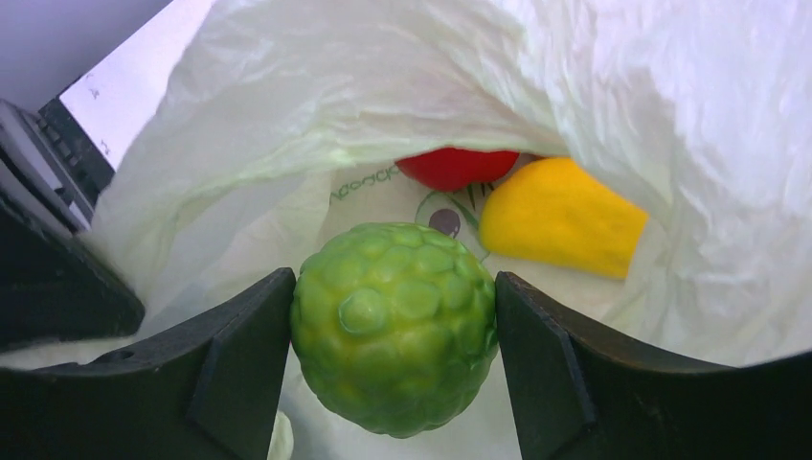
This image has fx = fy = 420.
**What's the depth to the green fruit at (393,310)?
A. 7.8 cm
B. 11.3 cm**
B. 11.3 cm

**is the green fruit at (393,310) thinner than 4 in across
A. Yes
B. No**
A. Yes

